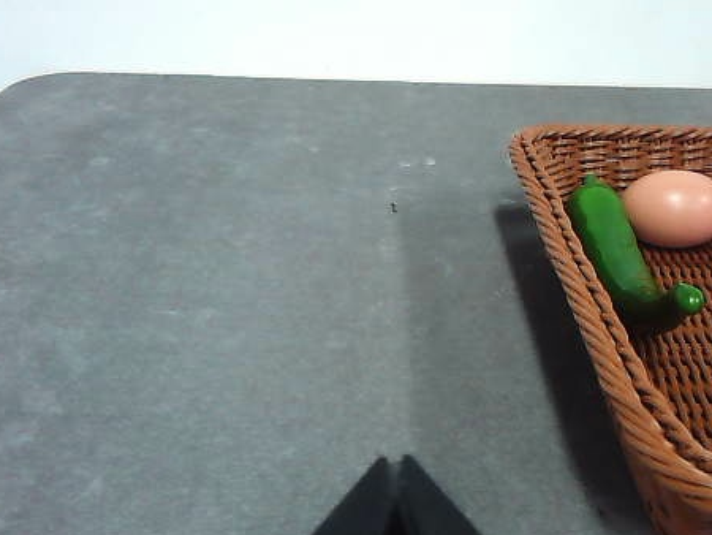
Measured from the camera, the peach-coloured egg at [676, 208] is 0.387 m away.
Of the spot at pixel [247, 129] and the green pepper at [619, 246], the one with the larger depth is the spot at pixel [247, 129].
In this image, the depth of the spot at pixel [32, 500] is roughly 0.267 m.
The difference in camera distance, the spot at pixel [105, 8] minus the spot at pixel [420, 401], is 0.378 m.
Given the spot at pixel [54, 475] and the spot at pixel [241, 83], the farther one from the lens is the spot at pixel [241, 83].
